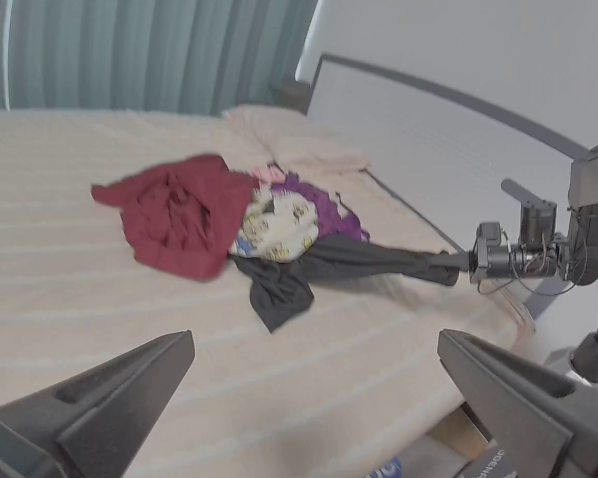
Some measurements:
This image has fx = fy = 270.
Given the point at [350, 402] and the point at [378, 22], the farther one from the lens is the point at [378, 22].
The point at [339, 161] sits 1011 millimeters from the camera.
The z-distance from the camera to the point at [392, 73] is 893 millimeters.
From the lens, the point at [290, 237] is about 514 millimeters away.
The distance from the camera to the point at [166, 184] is 570 millimeters.
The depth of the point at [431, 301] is 572 millimeters.
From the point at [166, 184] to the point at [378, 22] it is 1126 millimeters.
